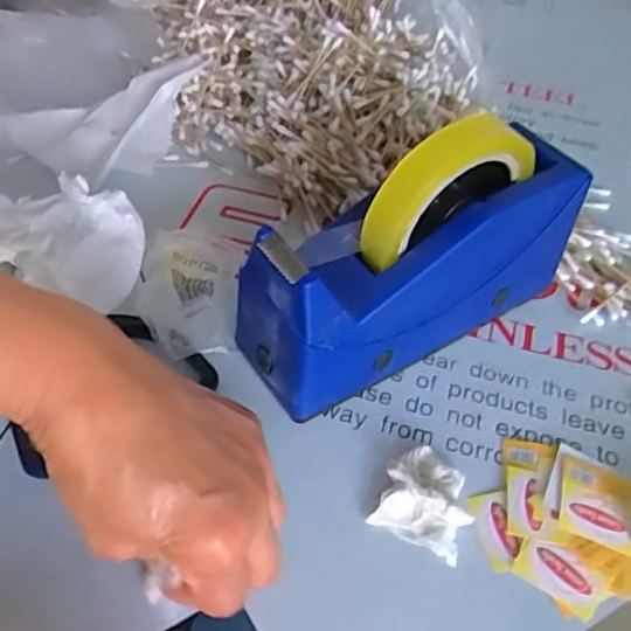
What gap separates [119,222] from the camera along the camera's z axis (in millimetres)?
397

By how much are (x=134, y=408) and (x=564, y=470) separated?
23.4cm

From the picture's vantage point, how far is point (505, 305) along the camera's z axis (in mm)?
419

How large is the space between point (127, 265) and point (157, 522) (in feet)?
0.64

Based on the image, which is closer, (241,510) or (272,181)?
(241,510)

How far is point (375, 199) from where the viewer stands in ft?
1.10

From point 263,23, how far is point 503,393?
0.39 metres

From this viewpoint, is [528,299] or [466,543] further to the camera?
[528,299]

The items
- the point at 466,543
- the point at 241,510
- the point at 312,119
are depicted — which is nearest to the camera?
the point at 241,510

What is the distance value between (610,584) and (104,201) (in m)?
0.34

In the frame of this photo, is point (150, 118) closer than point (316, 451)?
No

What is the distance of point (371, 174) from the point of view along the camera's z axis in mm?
465

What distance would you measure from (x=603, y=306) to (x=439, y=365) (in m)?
0.12

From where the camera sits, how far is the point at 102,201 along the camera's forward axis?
391mm

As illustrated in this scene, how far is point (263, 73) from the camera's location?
0.54m

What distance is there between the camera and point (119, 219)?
15.66 inches

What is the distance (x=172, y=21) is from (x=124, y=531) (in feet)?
1.79

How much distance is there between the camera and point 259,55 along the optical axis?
0.55 metres

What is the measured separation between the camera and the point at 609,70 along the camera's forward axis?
0.88m

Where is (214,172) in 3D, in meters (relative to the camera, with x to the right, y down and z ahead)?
(-0.079, -0.111, 0.516)

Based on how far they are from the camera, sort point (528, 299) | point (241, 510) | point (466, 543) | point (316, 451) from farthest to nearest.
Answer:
point (528, 299), point (316, 451), point (466, 543), point (241, 510)

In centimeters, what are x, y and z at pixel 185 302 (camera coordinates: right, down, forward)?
(-7.6, -0.8, 38.7)

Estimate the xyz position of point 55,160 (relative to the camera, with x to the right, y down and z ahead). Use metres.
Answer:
(-0.194, -0.116, 0.496)
